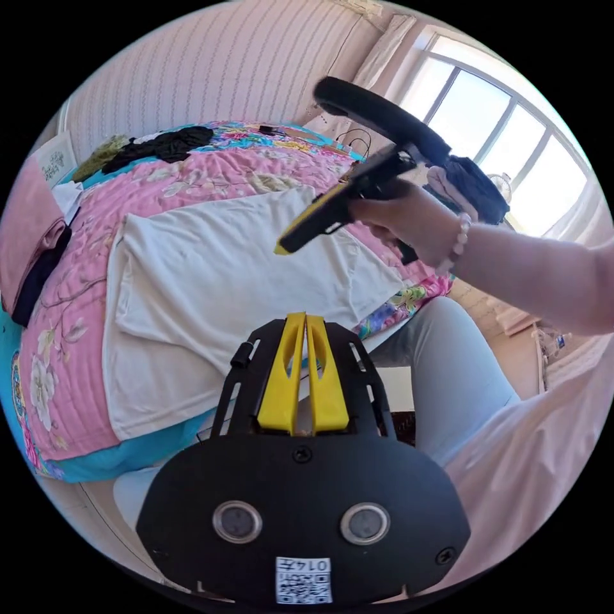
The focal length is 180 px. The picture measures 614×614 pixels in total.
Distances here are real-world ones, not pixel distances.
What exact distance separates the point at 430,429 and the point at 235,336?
414mm

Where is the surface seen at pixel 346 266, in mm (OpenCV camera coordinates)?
(80, -100, 371)

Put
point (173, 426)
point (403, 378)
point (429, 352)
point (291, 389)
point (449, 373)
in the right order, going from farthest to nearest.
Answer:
point (403, 378)
point (429, 352)
point (449, 373)
point (173, 426)
point (291, 389)

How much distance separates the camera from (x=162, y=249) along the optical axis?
0.264 meters

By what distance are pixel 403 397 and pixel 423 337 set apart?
2.643ft

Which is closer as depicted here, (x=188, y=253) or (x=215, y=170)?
(x=188, y=253)

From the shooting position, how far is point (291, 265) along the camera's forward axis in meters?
0.331

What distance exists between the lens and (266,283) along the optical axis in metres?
0.296

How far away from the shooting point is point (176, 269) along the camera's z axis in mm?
252

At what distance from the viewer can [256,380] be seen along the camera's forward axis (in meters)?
0.075

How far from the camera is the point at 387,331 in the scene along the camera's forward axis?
432 millimetres

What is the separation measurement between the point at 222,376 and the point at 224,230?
287mm

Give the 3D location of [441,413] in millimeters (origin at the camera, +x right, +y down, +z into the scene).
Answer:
(273, 206, 277)

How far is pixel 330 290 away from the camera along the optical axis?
1.075ft

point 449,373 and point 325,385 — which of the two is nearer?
point 325,385

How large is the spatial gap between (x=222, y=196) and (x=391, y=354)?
2.398 feet

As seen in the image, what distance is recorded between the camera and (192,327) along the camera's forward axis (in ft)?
0.737

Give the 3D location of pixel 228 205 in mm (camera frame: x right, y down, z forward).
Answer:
(-204, -273, 383)

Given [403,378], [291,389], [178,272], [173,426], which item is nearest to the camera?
[291,389]

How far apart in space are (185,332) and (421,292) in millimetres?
545

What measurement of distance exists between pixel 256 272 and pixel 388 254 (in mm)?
355

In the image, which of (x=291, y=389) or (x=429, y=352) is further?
(x=429, y=352)

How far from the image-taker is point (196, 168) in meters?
0.436
